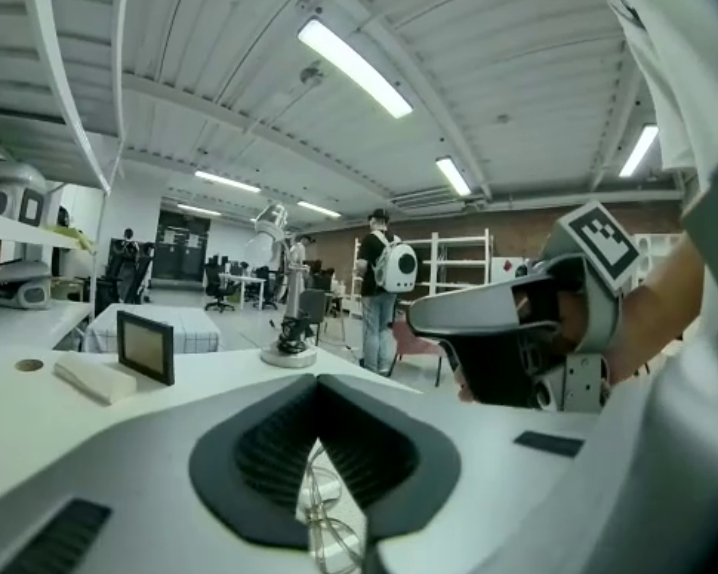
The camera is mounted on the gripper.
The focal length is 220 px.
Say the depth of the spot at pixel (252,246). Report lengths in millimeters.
Roughly 330 mm from the viewpoint.

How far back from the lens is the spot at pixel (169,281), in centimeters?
About 359.5 cm from the camera.

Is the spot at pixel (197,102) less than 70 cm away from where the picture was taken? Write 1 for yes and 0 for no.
0

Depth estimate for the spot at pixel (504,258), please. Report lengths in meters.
That's 3.620 m.

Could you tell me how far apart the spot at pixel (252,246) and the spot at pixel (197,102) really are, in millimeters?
About 2721 mm.

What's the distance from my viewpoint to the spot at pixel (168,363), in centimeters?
Estimated at 29.0 cm.

